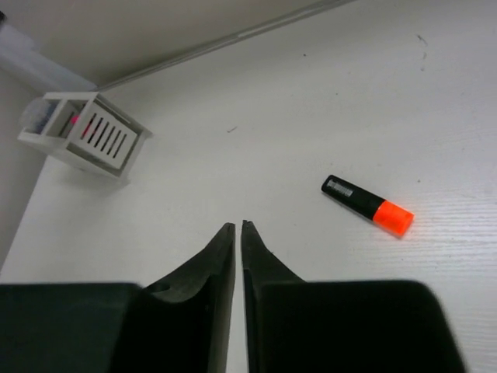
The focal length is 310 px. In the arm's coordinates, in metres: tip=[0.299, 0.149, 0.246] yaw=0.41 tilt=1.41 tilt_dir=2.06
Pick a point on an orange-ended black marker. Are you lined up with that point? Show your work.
Orange-ended black marker: at (390, 217)
Where the gripper would land if lowered vertically: (346, 299)
Error right in the image ≈ 0.062 m
Error up in the image ≈ 0.073 m
Image right, in the arm's axes = (cos(yaw), sin(yaw)) = (cos(0.41), sin(0.41)) = (0.917, 0.399)
Image up, in the arm's axes = (-sin(yaw), cos(yaw)) = (-0.399, 0.917)
Move = error right × image right + error up × image up = 0.062 × (0.917, 0.399) + 0.073 × (-0.399, 0.917) = (0.028, 0.092) m
Goal = tip + move = (0.299, 0.149) + (0.028, 0.092) = (0.327, 0.241) m
Distance to move = √(0.028² + 0.092²) = 0.096 m
Lined up (within 0.02 m)? 0.096 ≥ 0.02, so no
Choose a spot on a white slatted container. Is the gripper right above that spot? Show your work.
White slatted container: at (87, 132)
Where the gripper would land if lowered vertically: (346, 299)
Error right in the image ≈ -0.340 m
Error up in the image ≈ 0.269 m
Image right, in the arm's axes = (cos(yaw), sin(yaw)) = (cos(0.41), sin(0.41)) = (0.917, 0.399)
Image up, in the arm's axes = (-sin(yaw), cos(yaw)) = (-0.399, 0.917)
Move = error right × image right + error up × image up = -0.340 × (0.917, 0.399) + 0.269 × (-0.399, 0.917) = (-0.419, 0.111) m
Goal = tip + move = (0.299, 0.149) + (-0.419, 0.111) = (-0.120, 0.260) m
Distance to move = √((-0.419)² + 0.111²) = 0.433 m
Lined up (within 0.02 m)? 0.433 ≥ 0.02, so no
